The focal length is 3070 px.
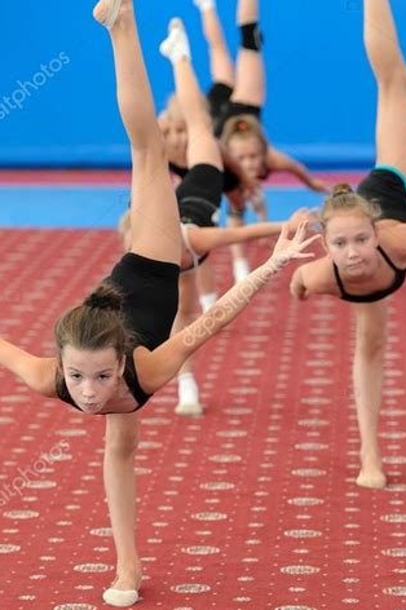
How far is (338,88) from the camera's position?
70.0 feet

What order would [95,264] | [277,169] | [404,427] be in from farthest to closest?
[95,264] → [277,169] → [404,427]

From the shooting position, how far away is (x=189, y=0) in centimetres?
2147

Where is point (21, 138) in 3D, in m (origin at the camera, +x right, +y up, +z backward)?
(-1.30, 1.19, -22.03)

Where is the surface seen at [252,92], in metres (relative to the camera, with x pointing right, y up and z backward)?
(0.23, 0.97, -14.01)

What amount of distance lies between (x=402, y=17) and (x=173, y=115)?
10.2 meters

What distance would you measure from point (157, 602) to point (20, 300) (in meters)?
6.66

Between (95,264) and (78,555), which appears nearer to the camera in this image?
(78,555)

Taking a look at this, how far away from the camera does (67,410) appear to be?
1033 cm

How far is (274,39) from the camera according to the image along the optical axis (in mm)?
21293

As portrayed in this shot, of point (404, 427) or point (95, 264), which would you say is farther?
point (95, 264)

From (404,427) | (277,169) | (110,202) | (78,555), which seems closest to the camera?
(78,555)

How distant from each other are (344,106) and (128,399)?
594 inches

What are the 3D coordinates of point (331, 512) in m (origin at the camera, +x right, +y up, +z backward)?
(0.34, -0.55, -8.17)

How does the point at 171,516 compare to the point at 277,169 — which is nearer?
the point at 171,516

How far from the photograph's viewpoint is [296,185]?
20968 mm

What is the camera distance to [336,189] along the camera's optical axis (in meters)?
8.18

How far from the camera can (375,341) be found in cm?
849

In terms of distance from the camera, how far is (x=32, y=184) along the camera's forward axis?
68.9 feet

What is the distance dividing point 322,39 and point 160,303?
46.4 ft

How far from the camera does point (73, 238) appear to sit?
655 inches

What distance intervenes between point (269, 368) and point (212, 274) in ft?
3.16

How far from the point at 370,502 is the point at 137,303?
1.49 m
